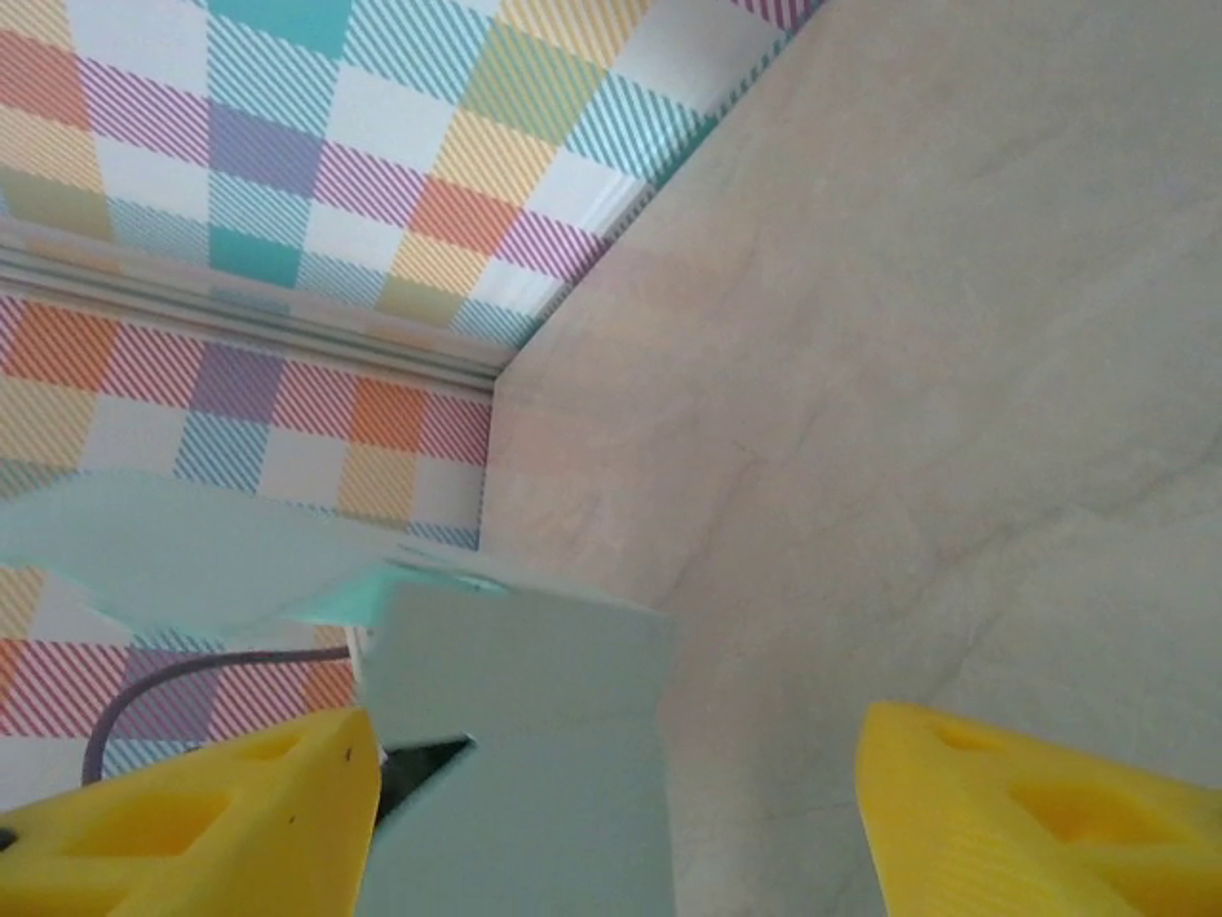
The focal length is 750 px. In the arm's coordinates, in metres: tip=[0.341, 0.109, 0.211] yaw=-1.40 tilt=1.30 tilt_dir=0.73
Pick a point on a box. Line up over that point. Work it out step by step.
Box: pixel (526, 746)
Where the gripper would land: right of the image
Offset right in the image ≈ -0.132 m
Offset up in the image ≈ 0.019 m
Image right, in the arm's axes = (cos(yaw), sin(yaw)) = (cos(-1.40), sin(-1.40)) = (0.170, -0.985)
Image up, in the arm's axes = (-sin(yaw), cos(yaw)) = (0.985, 0.170)
Move = offset right × image right + offset up × image up = -0.132 × (0.170, -0.985) + 0.019 × (0.985, 0.170) = (-0.004, 0.133) m
New position = tip + move = (0.341, 0.109) + (-0.004, 0.133) = (0.337, 0.242) m
Distance to move = √((-0.004)² + 0.133²) = 0.133 m
Already lined up (within 0.02 m)? 0.133 ≥ 0.02, so no
